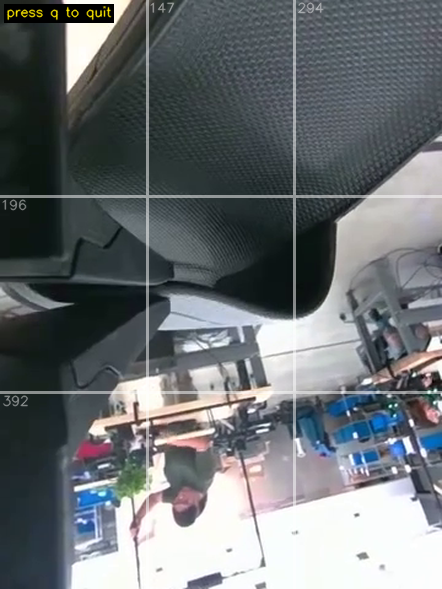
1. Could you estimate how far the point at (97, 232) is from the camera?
Approximately 0.06 metres
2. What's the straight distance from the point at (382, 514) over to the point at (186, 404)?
Approximately 3.12 metres
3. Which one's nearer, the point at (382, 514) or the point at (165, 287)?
The point at (165, 287)
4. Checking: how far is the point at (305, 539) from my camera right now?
Approximately 4.39 metres
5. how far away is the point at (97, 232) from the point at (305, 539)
Approximately 5.11 metres
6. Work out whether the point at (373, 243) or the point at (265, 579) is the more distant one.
The point at (265, 579)
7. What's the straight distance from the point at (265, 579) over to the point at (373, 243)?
Approximately 3.51 metres
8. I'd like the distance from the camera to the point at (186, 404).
Approximately 2.76 metres
